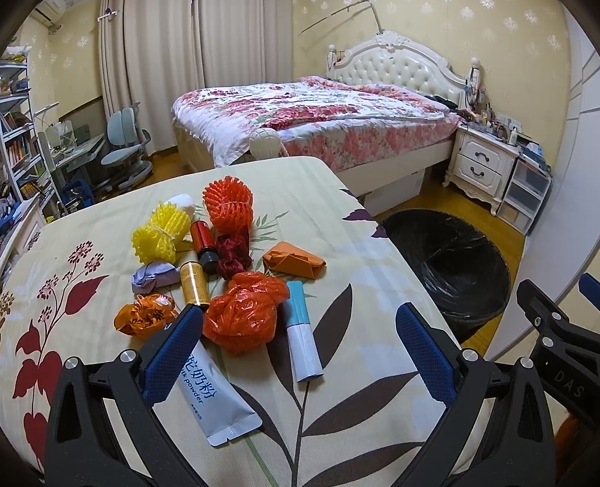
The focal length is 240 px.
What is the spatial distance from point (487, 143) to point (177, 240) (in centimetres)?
193.1

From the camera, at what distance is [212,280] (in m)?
0.22

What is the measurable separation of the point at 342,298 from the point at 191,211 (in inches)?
8.34

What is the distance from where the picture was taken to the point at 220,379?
137 millimetres

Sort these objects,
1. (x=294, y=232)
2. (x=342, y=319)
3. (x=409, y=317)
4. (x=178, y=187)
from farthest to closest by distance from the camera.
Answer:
1. (x=178, y=187)
2. (x=294, y=232)
3. (x=342, y=319)
4. (x=409, y=317)

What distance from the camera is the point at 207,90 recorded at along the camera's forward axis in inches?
64.77

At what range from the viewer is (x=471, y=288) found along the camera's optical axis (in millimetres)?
370

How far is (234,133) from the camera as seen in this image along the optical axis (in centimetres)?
66.8

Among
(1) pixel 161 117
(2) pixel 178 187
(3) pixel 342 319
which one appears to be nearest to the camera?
(3) pixel 342 319

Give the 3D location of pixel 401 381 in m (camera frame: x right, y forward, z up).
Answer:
(0.079, 0.149, -0.108)

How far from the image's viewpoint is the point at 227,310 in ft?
0.50

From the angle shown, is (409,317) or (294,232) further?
(294,232)

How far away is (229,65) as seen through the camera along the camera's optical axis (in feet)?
7.27

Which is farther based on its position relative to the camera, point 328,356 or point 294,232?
point 294,232

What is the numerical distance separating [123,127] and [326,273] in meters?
2.61

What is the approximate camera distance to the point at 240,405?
0.13 m

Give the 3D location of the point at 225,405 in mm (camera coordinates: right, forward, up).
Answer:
(-50, 125, -109)

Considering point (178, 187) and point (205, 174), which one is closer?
point (178, 187)

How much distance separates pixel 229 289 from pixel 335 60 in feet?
10.67

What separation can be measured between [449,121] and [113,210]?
6.143 feet

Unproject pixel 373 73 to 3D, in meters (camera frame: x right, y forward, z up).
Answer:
(0.804, 2.006, 1.862)

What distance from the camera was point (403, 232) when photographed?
16.73 inches

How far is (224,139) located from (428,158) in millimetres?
1297
